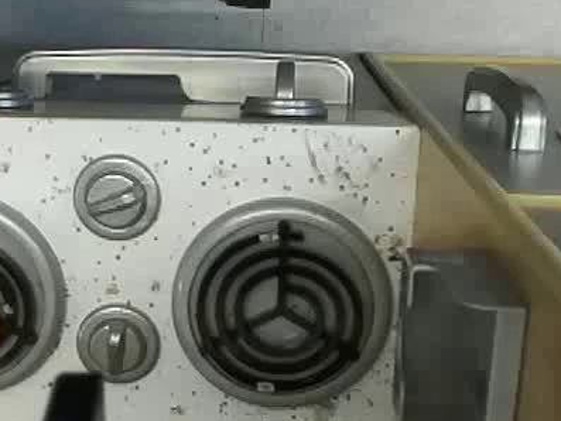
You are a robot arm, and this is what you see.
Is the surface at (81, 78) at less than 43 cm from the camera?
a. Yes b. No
b
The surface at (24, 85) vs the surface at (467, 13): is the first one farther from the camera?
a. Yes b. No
b
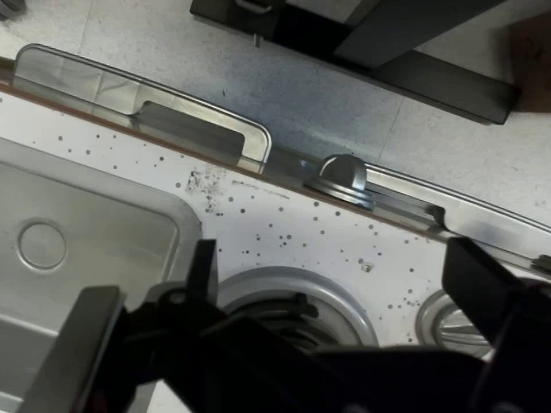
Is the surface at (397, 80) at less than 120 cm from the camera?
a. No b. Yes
b
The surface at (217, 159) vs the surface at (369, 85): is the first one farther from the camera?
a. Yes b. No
b
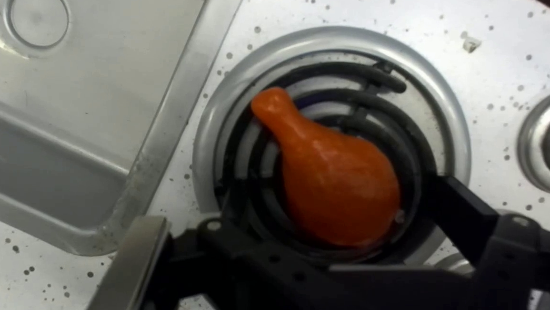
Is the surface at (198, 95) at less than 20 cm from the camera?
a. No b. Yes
b
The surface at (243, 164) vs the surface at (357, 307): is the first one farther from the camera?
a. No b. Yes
b
